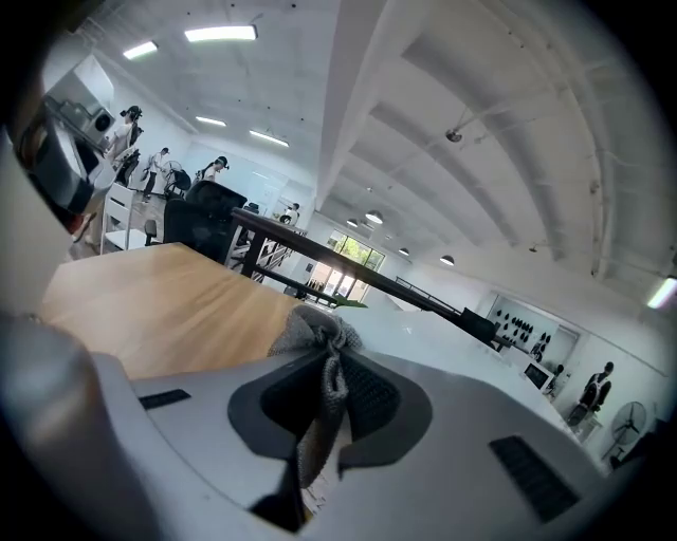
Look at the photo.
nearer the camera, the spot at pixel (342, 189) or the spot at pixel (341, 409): spot at pixel (341, 409)
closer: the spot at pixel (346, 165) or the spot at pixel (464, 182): spot at pixel (464, 182)
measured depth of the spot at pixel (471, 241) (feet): 16.0
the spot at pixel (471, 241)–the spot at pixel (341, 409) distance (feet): 22.7
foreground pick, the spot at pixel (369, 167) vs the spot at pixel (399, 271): spot at pixel (369, 167)
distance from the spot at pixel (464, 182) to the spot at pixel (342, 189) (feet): 13.2
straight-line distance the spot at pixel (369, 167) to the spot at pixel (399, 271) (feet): 15.8
